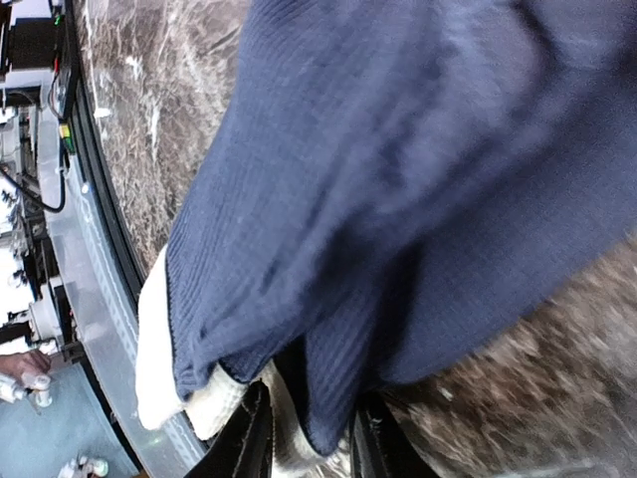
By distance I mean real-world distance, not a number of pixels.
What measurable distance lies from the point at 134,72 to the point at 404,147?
165 mm

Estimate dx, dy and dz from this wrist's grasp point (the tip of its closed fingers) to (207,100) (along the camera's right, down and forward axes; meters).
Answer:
(-0.038, -0.103, 0.020)

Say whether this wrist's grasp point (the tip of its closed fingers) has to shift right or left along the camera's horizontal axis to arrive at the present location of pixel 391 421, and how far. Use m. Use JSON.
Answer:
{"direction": "right", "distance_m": 0.020}

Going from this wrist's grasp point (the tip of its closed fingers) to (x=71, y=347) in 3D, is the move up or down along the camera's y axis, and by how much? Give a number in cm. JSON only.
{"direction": "down", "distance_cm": 25.0}

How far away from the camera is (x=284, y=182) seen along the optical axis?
0.074m

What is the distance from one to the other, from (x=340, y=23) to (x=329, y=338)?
70 mm

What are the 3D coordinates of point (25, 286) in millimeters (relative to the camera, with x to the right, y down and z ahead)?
(-2547, 426, 2305)

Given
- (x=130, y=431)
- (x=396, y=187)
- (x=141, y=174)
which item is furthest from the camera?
(x=130, y=431)

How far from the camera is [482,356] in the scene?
0.067 metres

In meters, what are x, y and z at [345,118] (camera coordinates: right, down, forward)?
(0.007, -0.023, 0.063)

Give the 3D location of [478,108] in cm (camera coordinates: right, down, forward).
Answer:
(3.0, -2.3, 5.2)

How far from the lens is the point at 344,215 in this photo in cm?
6.7

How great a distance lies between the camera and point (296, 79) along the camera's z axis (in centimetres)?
6.8

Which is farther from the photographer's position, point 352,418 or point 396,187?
point 352,418

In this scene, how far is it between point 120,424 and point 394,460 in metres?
0.689

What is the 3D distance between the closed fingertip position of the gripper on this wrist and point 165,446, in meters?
0.289

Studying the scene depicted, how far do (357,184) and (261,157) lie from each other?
0.025 meters

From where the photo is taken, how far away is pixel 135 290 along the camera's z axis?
0.215 meters

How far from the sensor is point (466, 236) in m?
0.063

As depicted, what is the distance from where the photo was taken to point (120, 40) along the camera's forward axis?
6.48 inches

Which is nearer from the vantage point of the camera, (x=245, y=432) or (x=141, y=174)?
(x=245, y=432)

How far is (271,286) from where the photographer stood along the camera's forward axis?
0.260ft

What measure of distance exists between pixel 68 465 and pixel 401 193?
97.2cm

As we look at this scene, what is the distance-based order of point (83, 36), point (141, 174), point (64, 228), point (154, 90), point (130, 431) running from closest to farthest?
1. point (154, 90)
2. point (141, 174)
3. point (83, 36)
4. point (64, 228)
5. point (130, 431)

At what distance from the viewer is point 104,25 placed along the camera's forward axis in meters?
0.186
